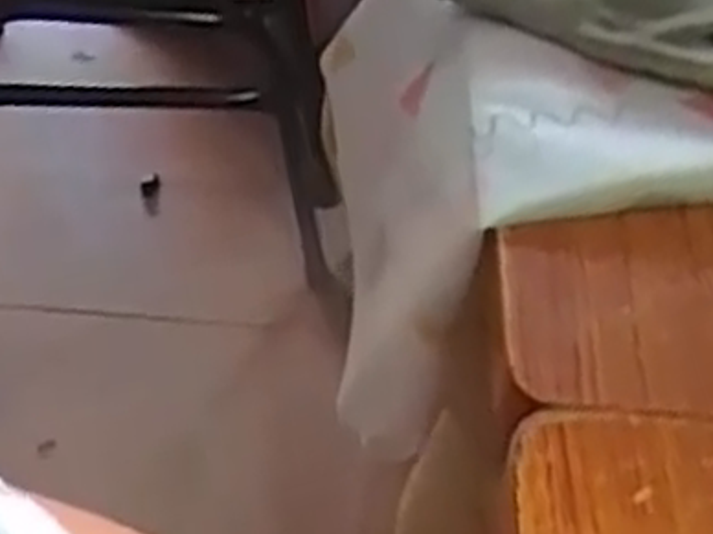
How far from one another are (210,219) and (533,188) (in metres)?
0.782

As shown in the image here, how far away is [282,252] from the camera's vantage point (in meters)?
1.269

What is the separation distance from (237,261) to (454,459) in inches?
14.39

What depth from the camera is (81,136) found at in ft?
4.199

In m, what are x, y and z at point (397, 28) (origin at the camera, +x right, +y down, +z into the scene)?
(0.020, -0.113, 0.650)

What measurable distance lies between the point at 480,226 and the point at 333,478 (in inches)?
27.36

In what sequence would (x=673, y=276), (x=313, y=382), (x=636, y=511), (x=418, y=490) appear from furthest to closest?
(x=313, y=382), (x=418, y=490), (x=673, y=276), (x=636, y=511)

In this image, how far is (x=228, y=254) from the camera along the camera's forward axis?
1273 mm

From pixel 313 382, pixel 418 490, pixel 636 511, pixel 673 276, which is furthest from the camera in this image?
pixel 313 382

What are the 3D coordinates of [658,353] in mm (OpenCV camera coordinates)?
(105, 30, 486)

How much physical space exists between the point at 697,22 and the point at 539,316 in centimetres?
16.9

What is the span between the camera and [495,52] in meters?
0.594

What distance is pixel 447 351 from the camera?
0.557 m

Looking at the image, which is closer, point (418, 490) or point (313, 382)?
point (418, 490)

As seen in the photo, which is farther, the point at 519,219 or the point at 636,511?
the point at 519,219

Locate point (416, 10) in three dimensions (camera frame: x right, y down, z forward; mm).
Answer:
(28, -120, 640)

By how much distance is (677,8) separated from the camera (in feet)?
1.899

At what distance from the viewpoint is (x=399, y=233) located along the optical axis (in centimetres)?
57.9

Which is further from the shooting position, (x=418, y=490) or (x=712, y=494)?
(x=418, y=490)

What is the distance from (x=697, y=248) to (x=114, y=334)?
0.793 meters

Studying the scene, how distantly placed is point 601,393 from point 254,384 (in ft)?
2.456

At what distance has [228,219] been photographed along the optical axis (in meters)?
1.283

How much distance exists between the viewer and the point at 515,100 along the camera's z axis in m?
0.561
